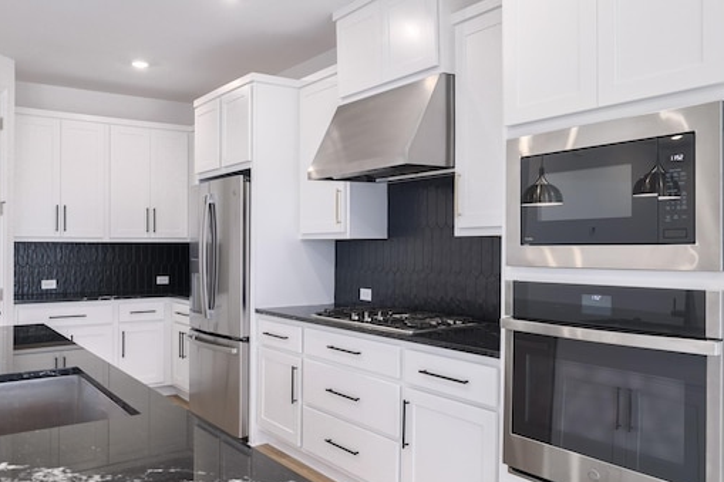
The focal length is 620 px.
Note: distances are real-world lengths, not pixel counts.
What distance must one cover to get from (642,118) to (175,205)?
453 centimetres

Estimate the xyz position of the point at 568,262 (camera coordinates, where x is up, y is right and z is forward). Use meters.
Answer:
(-0.07, 0.67, 2.06)

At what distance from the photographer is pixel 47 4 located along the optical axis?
11.6 feet

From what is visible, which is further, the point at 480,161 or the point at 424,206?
the point at 424,206

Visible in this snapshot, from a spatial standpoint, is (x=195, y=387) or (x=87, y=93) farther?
(x=87, y=93)

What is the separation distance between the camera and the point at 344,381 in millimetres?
3223

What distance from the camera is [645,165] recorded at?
1882 millimetres

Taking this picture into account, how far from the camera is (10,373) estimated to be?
5.76 ft

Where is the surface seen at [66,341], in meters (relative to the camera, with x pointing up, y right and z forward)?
(-0.39, -1.14, 2.32)

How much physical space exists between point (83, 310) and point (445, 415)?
3.46m

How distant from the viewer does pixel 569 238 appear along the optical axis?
2072 millimetres

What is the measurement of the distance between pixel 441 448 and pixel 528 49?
1641 mm

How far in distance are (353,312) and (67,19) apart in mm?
2524

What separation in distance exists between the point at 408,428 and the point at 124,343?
125 inches

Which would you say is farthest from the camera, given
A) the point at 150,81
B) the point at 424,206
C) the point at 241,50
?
the point at 150,81

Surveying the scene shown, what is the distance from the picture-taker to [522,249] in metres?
2.21

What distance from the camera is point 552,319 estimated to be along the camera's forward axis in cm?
212

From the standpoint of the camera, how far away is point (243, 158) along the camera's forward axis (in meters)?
4.11

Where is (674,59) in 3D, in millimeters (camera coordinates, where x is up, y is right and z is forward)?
(508, 872, 1797)

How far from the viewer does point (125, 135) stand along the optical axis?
538 cm

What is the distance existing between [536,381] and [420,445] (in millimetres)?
807

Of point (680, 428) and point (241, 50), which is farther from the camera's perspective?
point (241, 50)

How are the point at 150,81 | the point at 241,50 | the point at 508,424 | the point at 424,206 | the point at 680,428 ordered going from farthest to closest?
the point at 150,81
the point at 241,50
the point at 424,206
the point at 508,424
the point at 680,428
